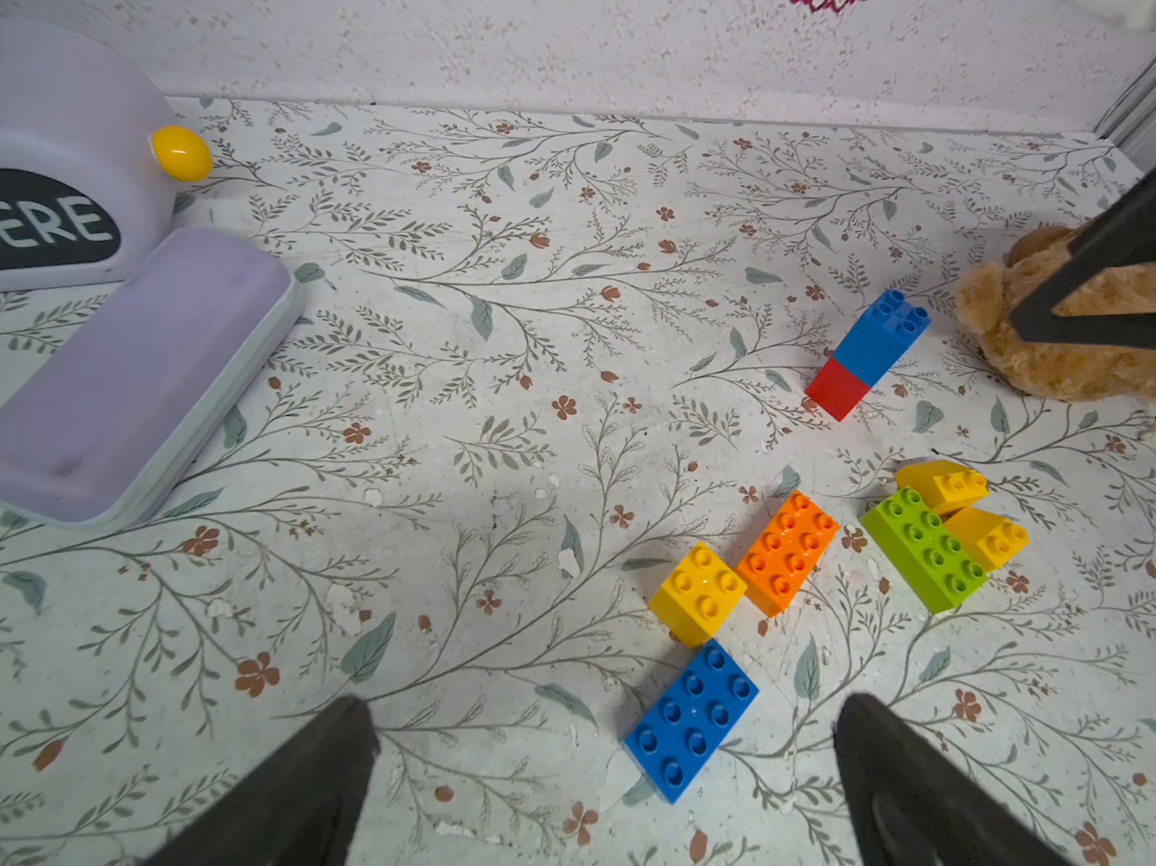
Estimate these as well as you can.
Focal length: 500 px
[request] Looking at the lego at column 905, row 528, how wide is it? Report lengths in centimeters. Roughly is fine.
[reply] 3 cm
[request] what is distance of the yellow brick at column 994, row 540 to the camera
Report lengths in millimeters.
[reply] 279 mm
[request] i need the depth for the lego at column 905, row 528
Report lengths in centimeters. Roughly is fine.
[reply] 29 cm
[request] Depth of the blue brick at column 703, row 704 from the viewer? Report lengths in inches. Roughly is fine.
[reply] 9 in
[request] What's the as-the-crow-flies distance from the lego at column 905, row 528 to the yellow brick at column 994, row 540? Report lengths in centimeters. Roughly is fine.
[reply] 5 cm
